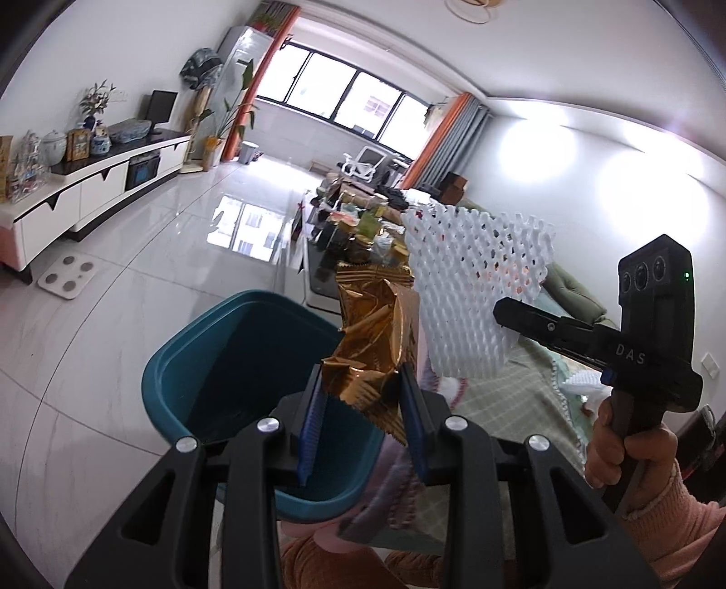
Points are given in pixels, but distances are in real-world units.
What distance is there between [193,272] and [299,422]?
4.575ft

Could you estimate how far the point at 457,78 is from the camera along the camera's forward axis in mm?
2563

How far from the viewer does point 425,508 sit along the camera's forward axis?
12.4 centimetres

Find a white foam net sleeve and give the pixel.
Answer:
(472, 290)

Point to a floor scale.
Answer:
[68, 277]

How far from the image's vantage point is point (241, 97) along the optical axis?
7.150 feet

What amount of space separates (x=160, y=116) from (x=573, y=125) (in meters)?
3.99

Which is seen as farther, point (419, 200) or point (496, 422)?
point (419, 200)

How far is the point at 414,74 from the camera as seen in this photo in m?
3.05

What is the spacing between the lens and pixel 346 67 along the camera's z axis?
3.35m

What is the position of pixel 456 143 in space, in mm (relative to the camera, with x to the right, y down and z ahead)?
(1259, -2191, 3262)

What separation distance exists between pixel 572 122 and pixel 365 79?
328.3 cm

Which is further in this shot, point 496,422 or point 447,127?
point 447,127

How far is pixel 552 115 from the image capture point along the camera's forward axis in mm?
2065

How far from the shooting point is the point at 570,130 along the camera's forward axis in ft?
6.61

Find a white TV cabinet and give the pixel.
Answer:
[91,181]

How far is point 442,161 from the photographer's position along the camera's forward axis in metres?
3.39

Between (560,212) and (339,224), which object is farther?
(560,212)

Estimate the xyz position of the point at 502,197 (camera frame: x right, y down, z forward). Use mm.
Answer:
(1587, -1201, 2776)

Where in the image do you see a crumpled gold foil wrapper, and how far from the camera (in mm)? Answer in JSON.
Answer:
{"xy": [375, 335], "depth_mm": 128}

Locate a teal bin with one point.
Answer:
(191, 363)

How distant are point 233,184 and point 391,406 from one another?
2846 millimetres
